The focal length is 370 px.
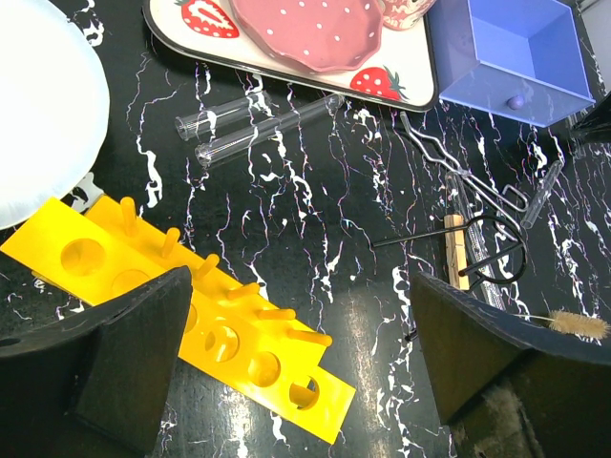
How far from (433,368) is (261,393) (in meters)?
0.140

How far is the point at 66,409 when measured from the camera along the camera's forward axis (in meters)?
0.070

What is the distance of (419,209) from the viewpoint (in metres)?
0.440

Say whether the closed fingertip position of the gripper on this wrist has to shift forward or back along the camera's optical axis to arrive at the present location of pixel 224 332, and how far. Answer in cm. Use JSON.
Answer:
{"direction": "forward", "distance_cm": 8.4}

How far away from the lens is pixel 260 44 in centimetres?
39.1

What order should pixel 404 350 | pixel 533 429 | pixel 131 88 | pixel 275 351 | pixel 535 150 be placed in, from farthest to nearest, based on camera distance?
pixel 535 150
pixel 404 350
pixel 131 88
pixel 275 351
pixel 533 429

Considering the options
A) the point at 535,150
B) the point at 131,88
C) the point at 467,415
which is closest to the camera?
the point at 467,415

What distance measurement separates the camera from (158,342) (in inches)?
4.48

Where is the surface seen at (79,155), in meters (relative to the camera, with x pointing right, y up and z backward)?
(-0.165, 0.056, -0.268)

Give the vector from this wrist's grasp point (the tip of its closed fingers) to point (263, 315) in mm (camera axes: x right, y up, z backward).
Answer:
(-33, -48, -155)

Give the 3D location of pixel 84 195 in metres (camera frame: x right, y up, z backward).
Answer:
(-0.180, 0.030, -0.299)

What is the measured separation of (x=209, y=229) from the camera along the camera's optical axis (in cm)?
33.4

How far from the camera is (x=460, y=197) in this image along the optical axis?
47.1 cm

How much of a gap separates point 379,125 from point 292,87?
0.114m

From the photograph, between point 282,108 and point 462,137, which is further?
point 462,137

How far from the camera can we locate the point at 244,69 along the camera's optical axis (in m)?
0.374

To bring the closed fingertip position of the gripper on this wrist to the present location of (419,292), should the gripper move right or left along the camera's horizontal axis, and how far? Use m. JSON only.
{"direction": "right", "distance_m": 0.045}

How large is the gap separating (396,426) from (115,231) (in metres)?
0.314

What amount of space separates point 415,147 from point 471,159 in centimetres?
9.3

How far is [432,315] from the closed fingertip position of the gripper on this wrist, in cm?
5.1

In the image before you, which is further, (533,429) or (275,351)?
(275,351)

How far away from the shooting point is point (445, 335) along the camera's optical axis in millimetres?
115

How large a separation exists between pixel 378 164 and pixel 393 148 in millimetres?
35

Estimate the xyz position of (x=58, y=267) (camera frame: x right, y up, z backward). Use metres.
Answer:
(-0.136, -0.019, -0.203)

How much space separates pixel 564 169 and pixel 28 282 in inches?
27.63

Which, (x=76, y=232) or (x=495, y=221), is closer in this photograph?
(x=76, y=232)

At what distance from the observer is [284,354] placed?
0.243m
